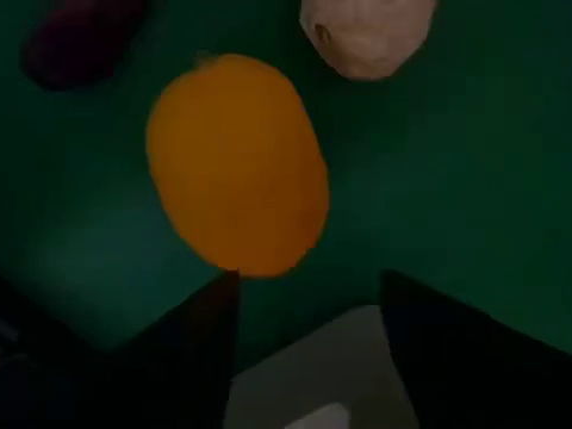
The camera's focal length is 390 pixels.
Q: How much distance separates the camera from the orange citrus near <237, 161>?
A: 11.4 centimetres
Q: In the wrist cam, what up/down offset separates the end effector's pointing axis from the orange citrus near <237, 161>?
A: 3.2 centimetres up
Q: Sideways move to line up with the orange citrus near <237, 161>, please.
A: 2.2 centimetres to the left
